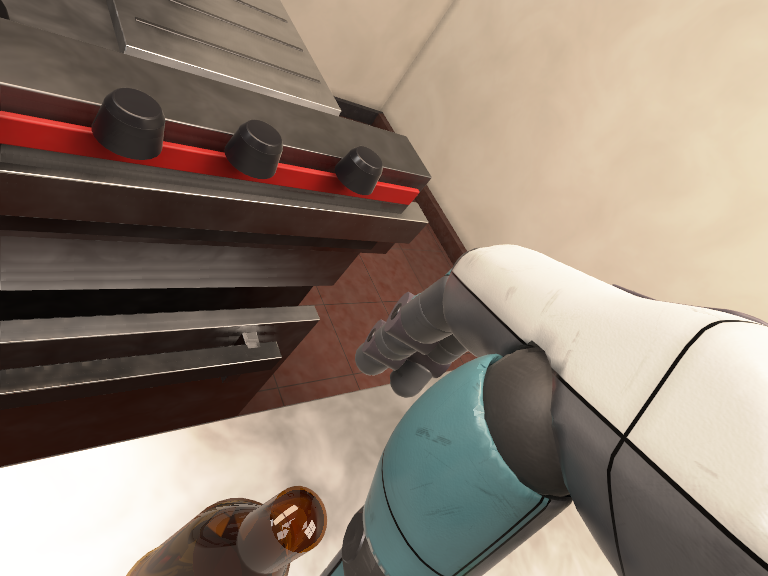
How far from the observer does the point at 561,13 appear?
82.22 inches

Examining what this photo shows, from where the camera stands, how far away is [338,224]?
1.929ft

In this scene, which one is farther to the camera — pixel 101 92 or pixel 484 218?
pixel 484 218

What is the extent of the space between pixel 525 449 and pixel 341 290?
1805mm

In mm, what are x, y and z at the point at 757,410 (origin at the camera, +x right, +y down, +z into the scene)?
(49, 16, 62)

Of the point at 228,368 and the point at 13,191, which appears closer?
the point at 13,191

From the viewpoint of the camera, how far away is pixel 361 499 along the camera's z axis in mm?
435

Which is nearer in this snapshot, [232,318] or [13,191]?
[13,191]

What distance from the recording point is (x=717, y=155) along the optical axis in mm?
1672

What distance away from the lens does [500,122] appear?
7.638 feet

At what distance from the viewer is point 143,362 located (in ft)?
1.939

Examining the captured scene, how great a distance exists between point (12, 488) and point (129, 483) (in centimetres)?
6.8

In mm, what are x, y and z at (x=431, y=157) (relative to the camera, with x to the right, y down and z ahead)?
(271, -745, 2665)

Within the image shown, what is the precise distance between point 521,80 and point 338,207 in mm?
2025

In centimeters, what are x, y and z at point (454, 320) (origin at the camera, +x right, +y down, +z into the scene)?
(2.1, 1.0, 14.0)

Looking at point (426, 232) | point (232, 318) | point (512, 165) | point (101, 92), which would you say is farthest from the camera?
point (426, 232)

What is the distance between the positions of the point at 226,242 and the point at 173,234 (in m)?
0.072

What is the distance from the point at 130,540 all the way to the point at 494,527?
324mm

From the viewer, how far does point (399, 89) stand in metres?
2.846

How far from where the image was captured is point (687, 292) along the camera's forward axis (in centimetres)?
174.7

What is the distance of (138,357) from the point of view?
0.591 m

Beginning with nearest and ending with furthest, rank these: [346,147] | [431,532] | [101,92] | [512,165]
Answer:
[431,532]
[101,92]
[346,147]
[512,165]

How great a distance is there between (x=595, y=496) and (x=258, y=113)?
0.468 metres
